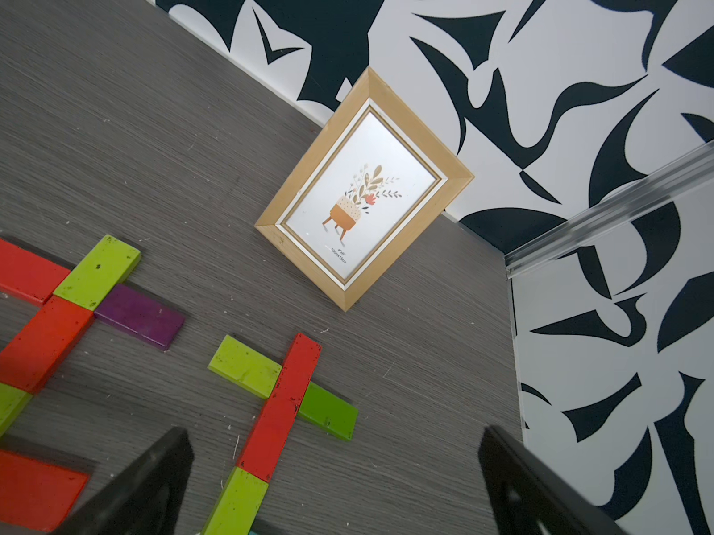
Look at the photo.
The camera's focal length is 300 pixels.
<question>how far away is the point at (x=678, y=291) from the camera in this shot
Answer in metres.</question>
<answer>It's roughly 0.415 metres from the lens.</answer>
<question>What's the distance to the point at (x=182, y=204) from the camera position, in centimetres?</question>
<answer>About 31.5 centimetres from the camera.</answer>
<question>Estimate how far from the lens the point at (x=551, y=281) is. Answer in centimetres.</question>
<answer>It's about 57.5 centimetres away.</answer>
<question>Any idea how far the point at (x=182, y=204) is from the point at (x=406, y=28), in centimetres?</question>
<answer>roughly 36.8 centimetres</answer>
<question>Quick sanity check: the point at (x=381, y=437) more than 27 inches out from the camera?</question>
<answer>Nope.</answer>
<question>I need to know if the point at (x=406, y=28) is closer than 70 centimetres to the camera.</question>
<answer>Yep.</answer>
